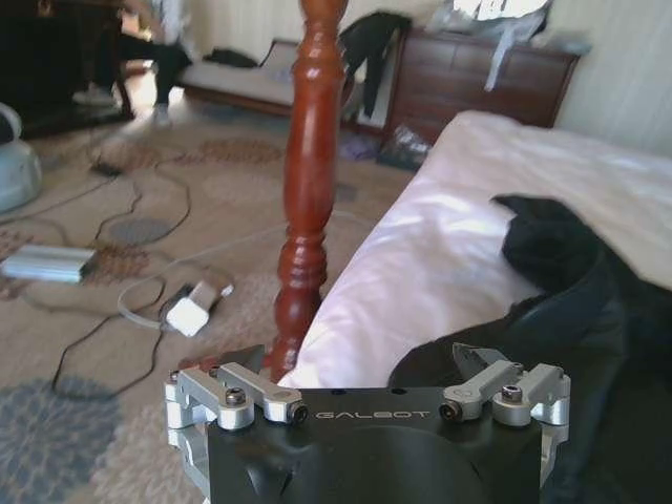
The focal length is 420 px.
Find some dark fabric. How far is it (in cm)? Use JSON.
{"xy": [171, 58], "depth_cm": 301.8}
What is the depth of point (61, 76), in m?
2.63
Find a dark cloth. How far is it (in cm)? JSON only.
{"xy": [599, 322], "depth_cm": 36.4}
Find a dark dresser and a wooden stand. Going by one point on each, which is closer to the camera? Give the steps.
Dark dresser: pixel (444, 68), depth ≈ 287.1 cm
Wooden stand: pixel (318, 70), depth ≈ 63.6 cm
Comparison: 63.6 < 287.1
Answer: wooden stand
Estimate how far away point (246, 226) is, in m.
1.93
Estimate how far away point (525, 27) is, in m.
2.65
